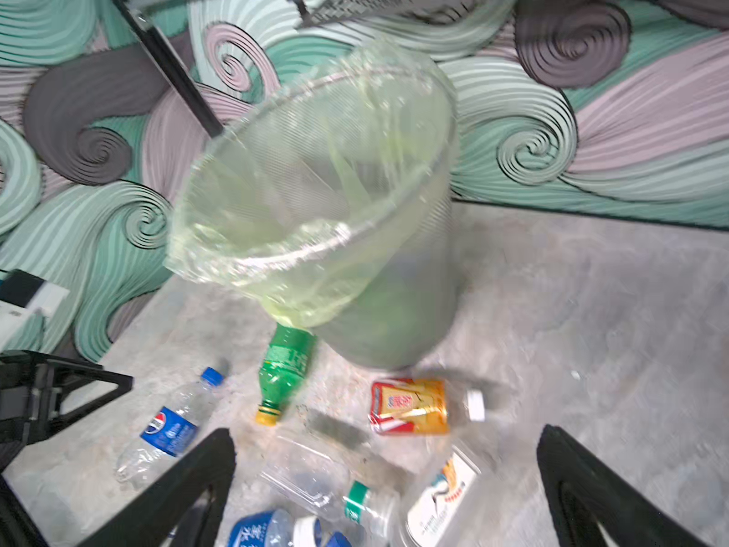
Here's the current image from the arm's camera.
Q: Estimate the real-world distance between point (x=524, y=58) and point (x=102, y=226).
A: 79.9 cm
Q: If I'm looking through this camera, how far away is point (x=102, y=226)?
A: 65.1 cm
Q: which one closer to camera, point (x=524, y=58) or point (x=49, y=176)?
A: point (x=524, y=58)
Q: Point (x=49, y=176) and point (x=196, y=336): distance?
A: 36.1 cm
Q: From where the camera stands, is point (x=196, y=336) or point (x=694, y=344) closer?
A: point (x=694, y=344)
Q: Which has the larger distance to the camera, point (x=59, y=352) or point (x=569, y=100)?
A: point (x=59, y=352)
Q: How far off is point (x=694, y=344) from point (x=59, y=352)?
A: 101.9 cm
